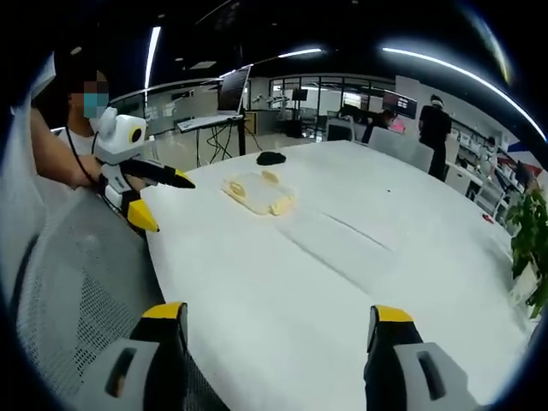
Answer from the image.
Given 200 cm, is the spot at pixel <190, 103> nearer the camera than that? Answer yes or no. No
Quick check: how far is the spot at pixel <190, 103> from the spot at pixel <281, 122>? 290 cm
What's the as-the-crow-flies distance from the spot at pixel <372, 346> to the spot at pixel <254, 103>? 613 cm
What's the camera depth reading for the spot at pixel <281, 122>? 468 cm
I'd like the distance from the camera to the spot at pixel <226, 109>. 72 cm
